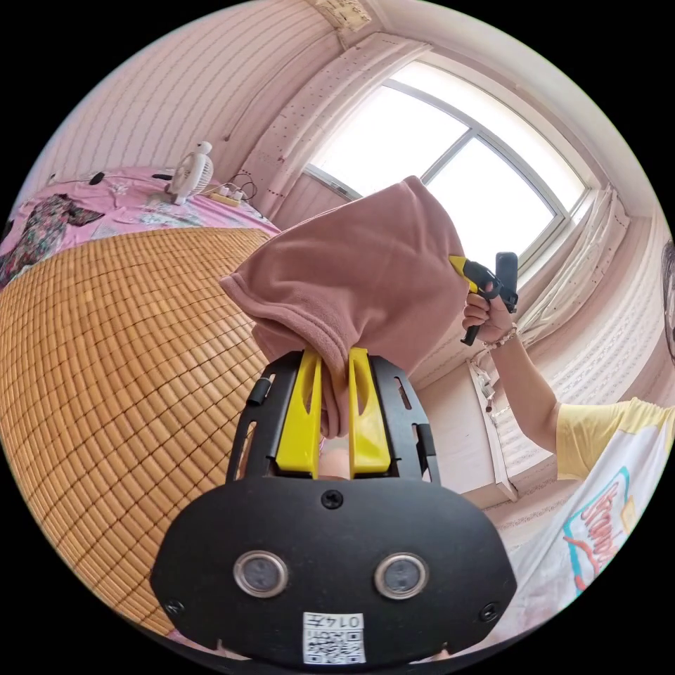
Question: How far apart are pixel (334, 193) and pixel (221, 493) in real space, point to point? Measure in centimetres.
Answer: Estimated: 225 cm.

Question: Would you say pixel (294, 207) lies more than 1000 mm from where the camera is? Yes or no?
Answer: Yes.

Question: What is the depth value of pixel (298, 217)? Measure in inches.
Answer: Somewhere near 74 in.

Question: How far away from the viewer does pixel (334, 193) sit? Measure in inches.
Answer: Its depth is about 65 in.

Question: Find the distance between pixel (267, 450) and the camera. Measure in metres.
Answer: 0.06 m.

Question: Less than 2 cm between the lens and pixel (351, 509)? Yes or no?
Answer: No.

